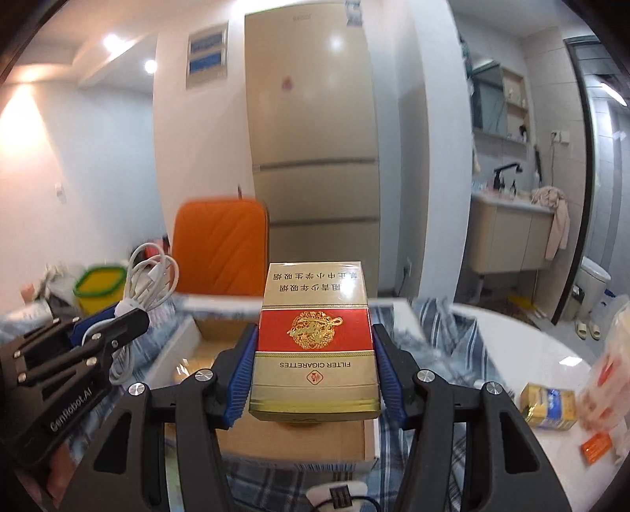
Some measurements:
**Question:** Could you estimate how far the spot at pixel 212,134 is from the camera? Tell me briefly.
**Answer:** Looks like 130.0 centimetres.

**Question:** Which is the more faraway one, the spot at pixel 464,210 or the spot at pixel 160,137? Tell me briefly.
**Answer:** It's the spot at pixel 160,137.

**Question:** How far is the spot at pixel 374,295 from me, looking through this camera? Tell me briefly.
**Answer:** Close to 112.7 centimetres.

